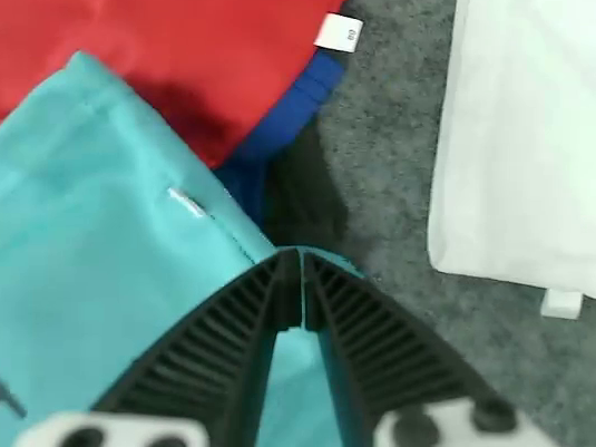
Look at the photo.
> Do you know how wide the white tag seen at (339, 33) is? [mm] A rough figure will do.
Roughly 15 mm.
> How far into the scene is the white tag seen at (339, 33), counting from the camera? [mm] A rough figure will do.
It's 199 mm away.
